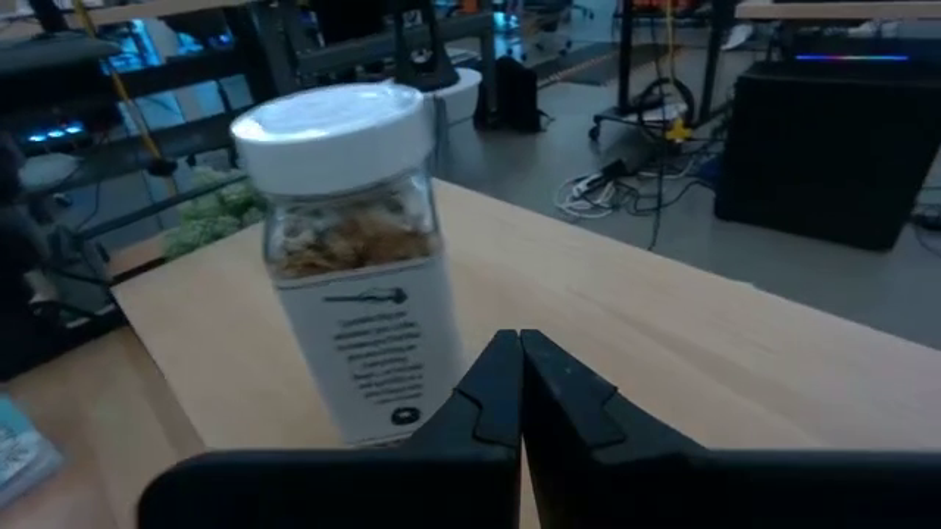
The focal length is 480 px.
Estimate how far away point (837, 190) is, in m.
1.625
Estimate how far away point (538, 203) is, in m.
2.242
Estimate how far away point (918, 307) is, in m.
1.451
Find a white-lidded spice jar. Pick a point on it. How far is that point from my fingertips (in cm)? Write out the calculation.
Where the fingertips would meet: at (521, 347), depth ≈ 10.9 cm
White-lidded spice jar: at (334, 144), depth ≈ 10.0 cm
Forward = object depth − fingertip depth = 10.0 − 10.9 = -0.9 cm
Right of the fingertips ≈ -4.0 cm
Down from the fingertips ≈ -4.4 cm
Straight-line distance = √(forward² + right² + down²) = √((-0.9)² + (-4.0)² + (-4.4)²) = 6.0 cm
